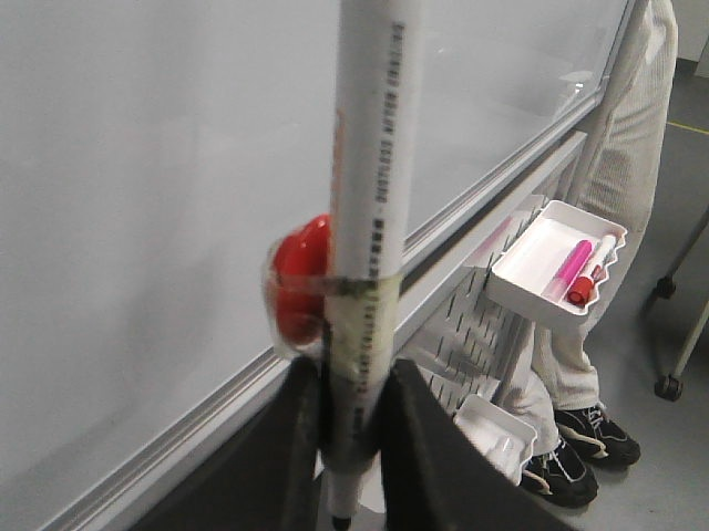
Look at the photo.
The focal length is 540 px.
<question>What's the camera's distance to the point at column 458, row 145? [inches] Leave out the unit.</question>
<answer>11.1</answer>
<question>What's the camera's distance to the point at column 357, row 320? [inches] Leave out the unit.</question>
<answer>4.1</answer>
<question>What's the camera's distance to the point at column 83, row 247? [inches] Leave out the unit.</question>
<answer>4.4</answer>
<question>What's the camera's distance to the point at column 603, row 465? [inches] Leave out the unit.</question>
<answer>46.6</answer>
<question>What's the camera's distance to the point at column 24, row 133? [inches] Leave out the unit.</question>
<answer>3.7</answer>
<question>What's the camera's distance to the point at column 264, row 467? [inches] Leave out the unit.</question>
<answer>2.9</answer>
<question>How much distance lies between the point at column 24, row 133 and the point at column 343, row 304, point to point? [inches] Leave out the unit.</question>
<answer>2.5</answer>
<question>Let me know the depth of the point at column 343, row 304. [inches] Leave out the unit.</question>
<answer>4.1</answer>
